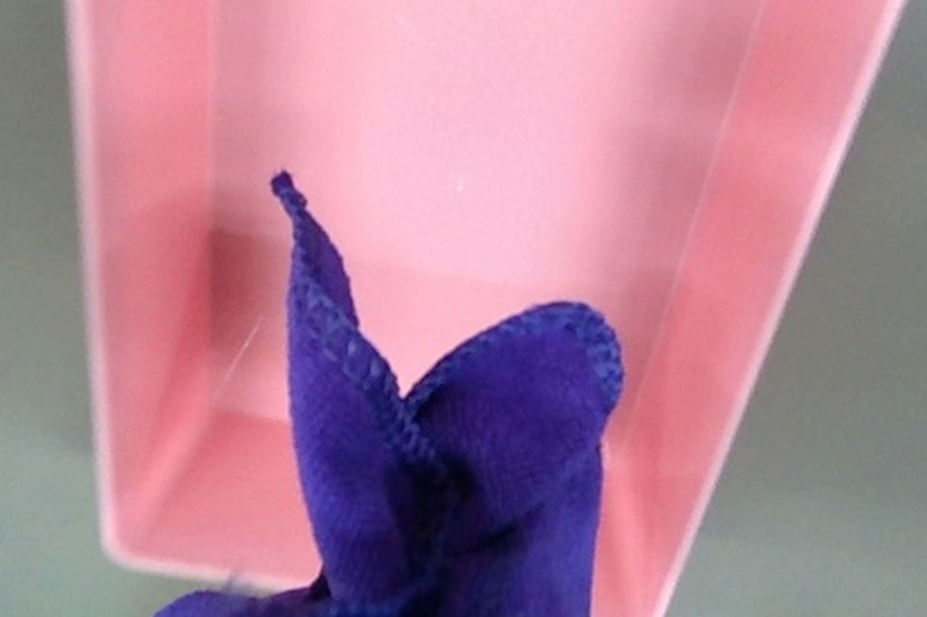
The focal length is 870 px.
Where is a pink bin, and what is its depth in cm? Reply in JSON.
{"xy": [555, 30], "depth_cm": 35.4}
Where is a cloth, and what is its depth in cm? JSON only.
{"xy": [454, 490], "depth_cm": 15.6}
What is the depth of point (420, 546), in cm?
14.5
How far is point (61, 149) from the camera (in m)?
0.387
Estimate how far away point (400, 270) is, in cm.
40.8
